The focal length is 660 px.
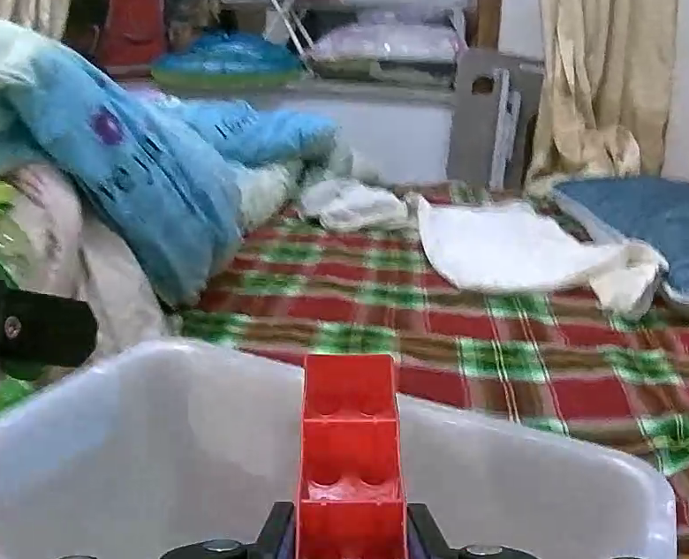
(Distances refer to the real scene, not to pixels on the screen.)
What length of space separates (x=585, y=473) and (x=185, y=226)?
479 millimetres

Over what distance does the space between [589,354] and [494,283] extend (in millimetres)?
212

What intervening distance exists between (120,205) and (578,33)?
1630 millimetres

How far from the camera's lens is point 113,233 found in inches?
22.62

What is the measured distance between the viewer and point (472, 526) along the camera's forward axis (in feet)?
0.921

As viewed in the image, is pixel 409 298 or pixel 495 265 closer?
pixel 409 298

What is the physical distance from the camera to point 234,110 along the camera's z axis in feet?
4.025

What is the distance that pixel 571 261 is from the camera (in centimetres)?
91.8

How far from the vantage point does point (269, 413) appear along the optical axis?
0.320 m

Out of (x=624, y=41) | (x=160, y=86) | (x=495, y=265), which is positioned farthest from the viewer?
(x=160, y=86)

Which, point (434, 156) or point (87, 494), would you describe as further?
point (434, 156)

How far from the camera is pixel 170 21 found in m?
2.278

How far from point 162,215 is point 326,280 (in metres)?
0.301

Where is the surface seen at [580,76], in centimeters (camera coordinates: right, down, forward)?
(67.4, -60.2, 176.4)

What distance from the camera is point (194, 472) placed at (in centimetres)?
34.4

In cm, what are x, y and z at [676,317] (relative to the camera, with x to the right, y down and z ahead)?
(44.3, 4.1, 80.3)

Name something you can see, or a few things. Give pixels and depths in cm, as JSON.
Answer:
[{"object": "red stepped building brick", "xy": [350, 479], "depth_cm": 13.1}, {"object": "white cloth", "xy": [518, 247], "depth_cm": 97.7}]

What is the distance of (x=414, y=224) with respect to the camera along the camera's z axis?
1.138 metres
